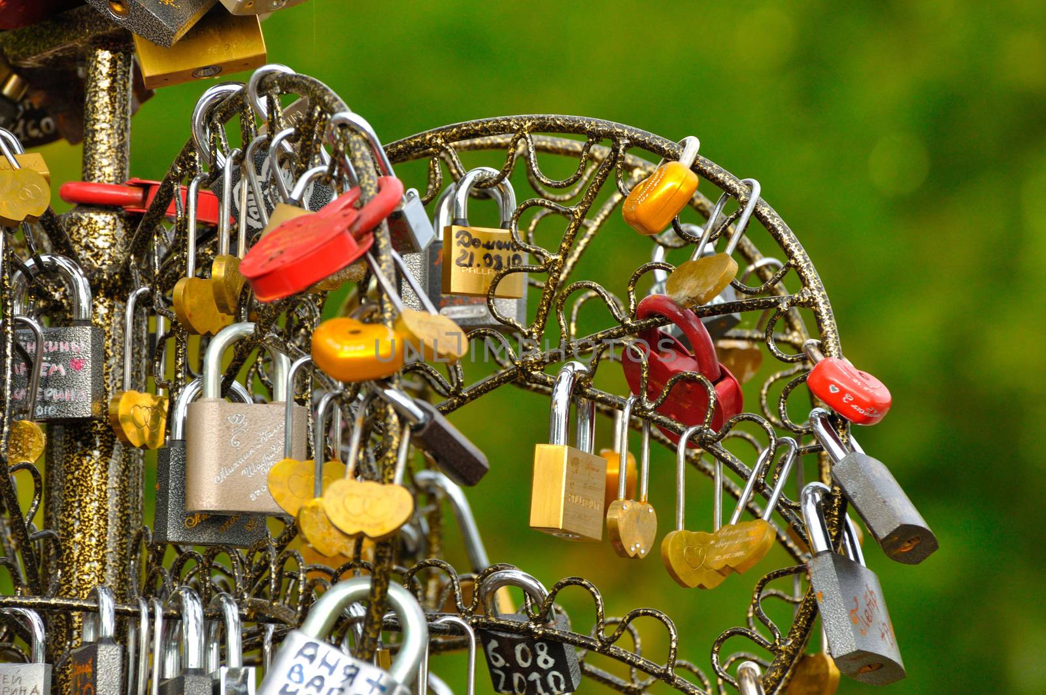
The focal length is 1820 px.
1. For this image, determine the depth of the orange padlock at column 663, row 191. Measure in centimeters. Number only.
78.6
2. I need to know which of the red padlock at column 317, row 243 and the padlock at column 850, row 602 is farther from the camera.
padlock
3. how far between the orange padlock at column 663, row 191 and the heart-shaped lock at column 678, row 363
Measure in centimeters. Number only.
8.9
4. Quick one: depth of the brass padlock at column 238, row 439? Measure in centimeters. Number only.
78.6
